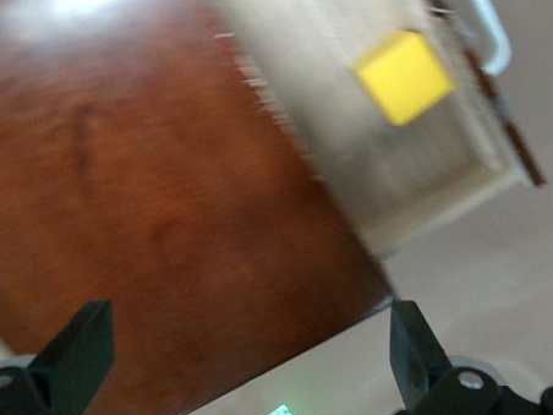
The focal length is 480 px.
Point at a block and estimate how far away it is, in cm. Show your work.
Location: (405, 78)
Opposite edges: (380, 43), (427, 109)
Apparent size = √((427 − 380)² + (109 − 43)²) = 81 px
Actual size ≈ 5.9 cm
Distance = focal length × actual size ÷ apparent size = 480 × 5.9 ÷ 81 = 35.0 cm
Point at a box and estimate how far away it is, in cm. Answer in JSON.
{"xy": [104, 149], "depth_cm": 29.5}
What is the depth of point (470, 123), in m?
0.369
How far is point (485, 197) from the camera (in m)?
0.368
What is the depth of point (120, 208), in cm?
30.7
